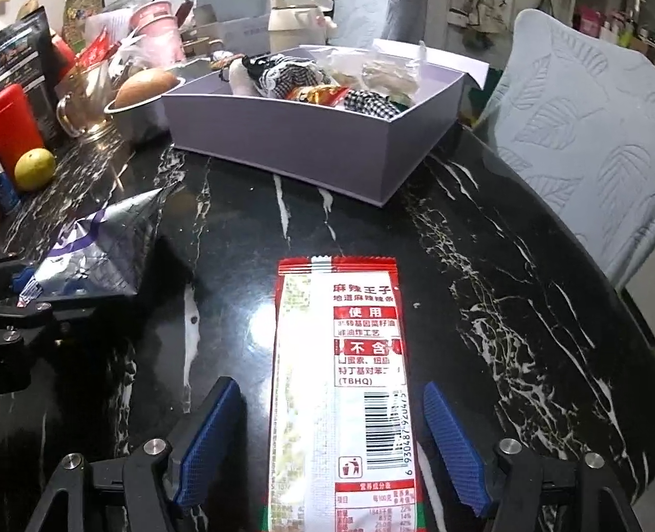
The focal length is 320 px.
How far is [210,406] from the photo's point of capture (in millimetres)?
92

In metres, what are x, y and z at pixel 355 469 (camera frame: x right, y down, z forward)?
(0.009, 0.069, 0.091)

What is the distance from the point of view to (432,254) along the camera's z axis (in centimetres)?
17.1

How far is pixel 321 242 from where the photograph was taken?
17.8 cm

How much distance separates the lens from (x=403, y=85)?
255 millimetres

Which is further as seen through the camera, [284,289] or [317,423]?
[284,289]

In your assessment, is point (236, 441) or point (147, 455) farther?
point (236, 441)

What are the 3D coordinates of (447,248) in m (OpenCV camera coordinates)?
(0.069, -0.011, 0.174)

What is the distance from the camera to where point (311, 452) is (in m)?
0.095

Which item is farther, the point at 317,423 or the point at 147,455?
the point at 317,423

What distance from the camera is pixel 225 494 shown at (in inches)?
3.58

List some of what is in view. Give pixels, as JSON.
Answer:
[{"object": "grey chair", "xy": [594, 153]}, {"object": "lemon", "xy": [34, 168]}, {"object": "red can", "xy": [11, 125]}]

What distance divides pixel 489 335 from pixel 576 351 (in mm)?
58

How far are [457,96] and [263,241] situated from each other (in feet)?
0.827

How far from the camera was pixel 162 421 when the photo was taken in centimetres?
10.9

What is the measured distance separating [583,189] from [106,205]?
57.8 centimetres

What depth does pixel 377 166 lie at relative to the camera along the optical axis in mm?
179

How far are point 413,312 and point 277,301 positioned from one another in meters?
0.064
